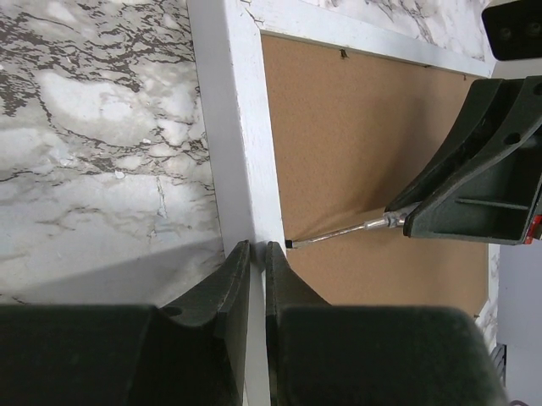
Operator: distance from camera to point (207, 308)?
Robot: 3.1 inches
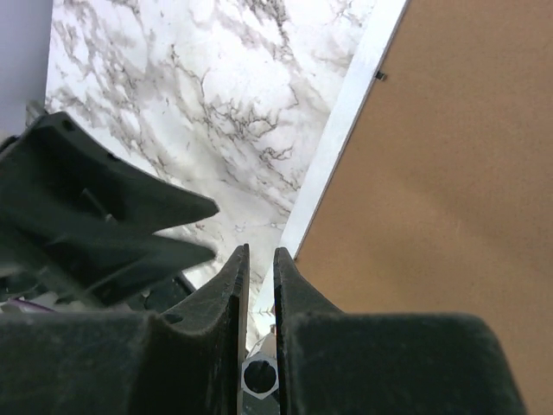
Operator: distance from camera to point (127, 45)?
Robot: 14.8 inches
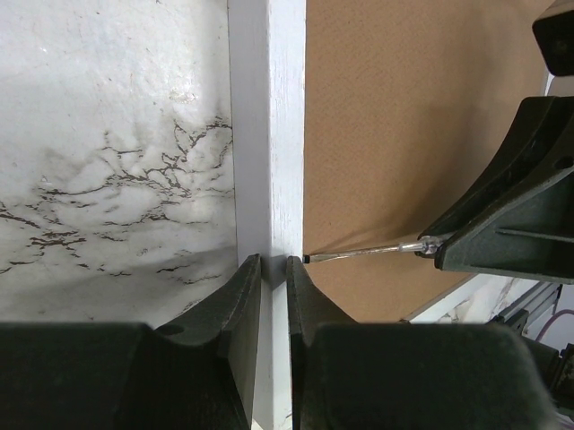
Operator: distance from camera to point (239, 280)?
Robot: 4.4 inches
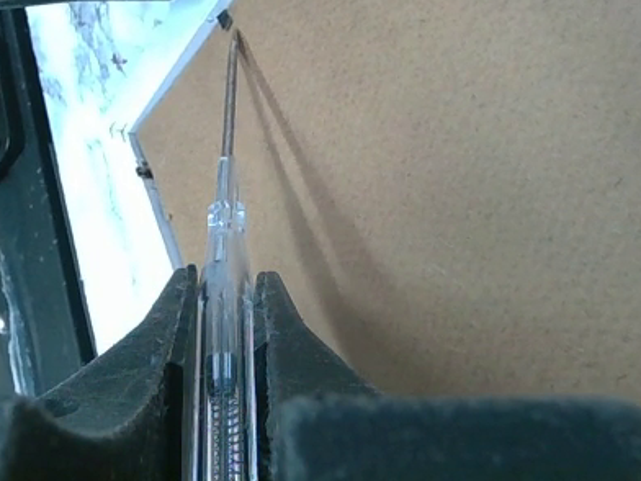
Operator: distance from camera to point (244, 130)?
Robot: 7.4 inches
